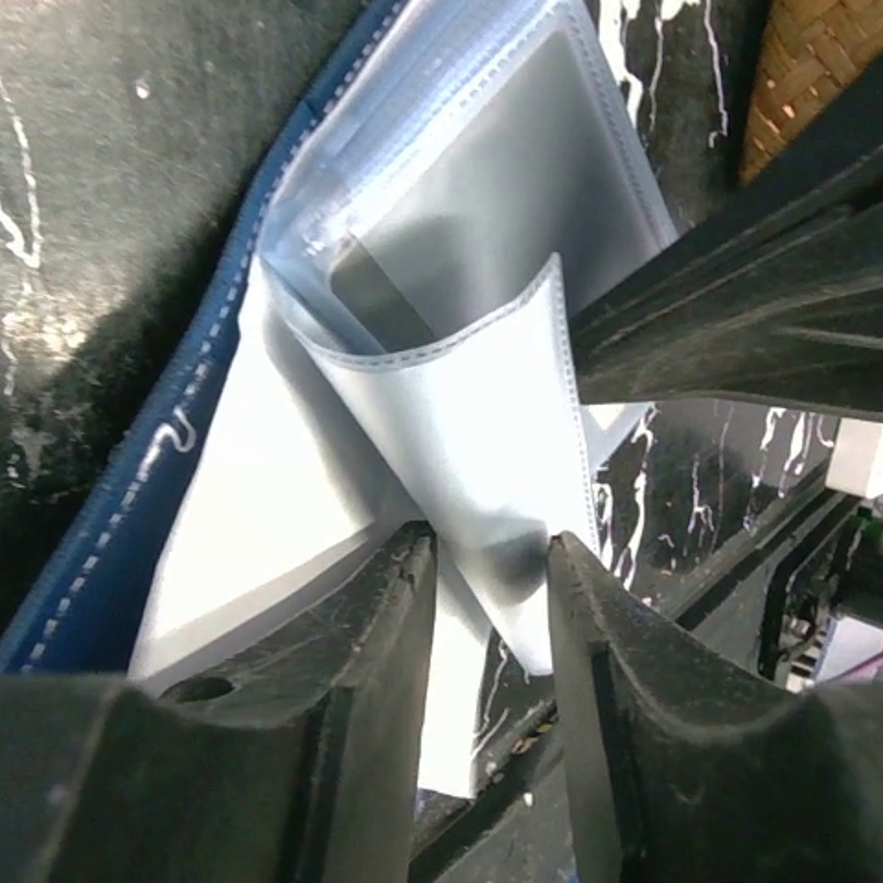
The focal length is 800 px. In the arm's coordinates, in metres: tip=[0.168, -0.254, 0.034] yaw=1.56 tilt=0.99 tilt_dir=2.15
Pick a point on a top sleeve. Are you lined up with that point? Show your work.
Top sleeve: at (471, 247)
Going straight down, the gripper lands at: (488, 543)
Offset right in the image ≈ -0.006 m
Offset up in the image ≈ 0.055 m
Image right, in the arm's axes = (cos(yaw), sin(yaw)) = (cos(1.56), sin(1.56)) = (0.011, 1.000)
Image up, in the arm's axes = (-sin(yaw), cos(yaw)) = (-1.000, 0.011)
Move = offset right × image right + offset up × image up = -0.006 × (0.011, 1.000) + 0.055 × (-1.000, 0.011) = (-0.055, -0.005) m
New position = tip + move = (0.168, -0.254) + (-0.055, -0.005) = (0.113, -0.259) m
Distance to move = √((-0.055)² + (-0.005)²) = 0.055 m
Lined up (within 0.02 m)? 0.055 ≥ 0.02, so no
